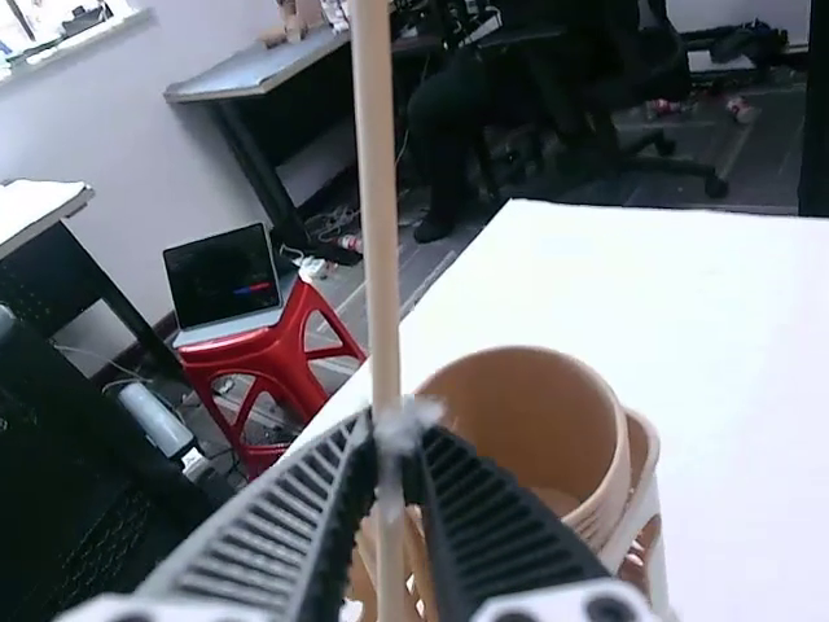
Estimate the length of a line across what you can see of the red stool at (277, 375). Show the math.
Actual span ≈ 37.1 cm
Endpoints: (211, 416), (348, 333)
Span in pixels = sqrt((348 - 211)^2 + (416 - 333)^2) = 160 px
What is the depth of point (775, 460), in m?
0.33
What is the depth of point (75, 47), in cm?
174.2
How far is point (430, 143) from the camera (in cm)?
182.7
